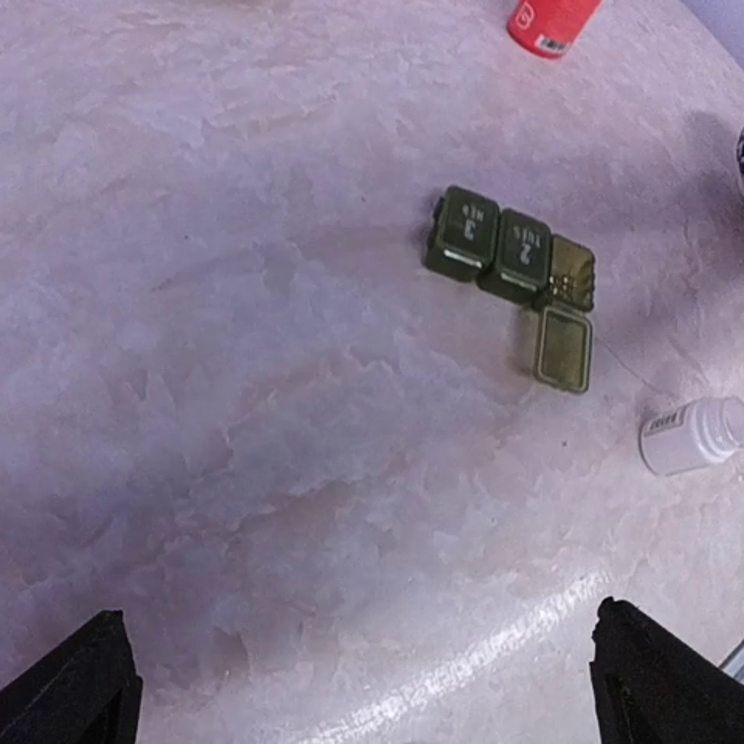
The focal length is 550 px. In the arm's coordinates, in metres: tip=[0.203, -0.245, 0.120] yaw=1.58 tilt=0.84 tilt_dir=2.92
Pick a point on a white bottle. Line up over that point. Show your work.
White bottle: at (704, 433)
Where the gripper would land: (290, 605)
Error right in the picture: about 0.180 m
Error up in the picture: about 0.060 m
Picture right, in the arm's axes = (cos(yaw), sin(yaw)) = (cos(1.58), sin(1.58)) = (-0.009, 1.000)
Picture up, in the arm's axes = (-sin(yaw), cos(yaw)) = (-1.000, -0.009)
Move = error right * picture right + error up * picture up = 0.180 * (-0.009, 1.000) + 0.060 * (-1.000, -0.009) = (-0.062, 0.179) m
New position = tip + move = (0.203, -0.245) + (-0.062, 0.179) = (0.141, -0.066) m
Length of the move = sqrt((-0.062)^2 + 0.179^2) = 0.189 m
Lined up before the move (within 0.02 m)? 0.189 >= 0.02, so no
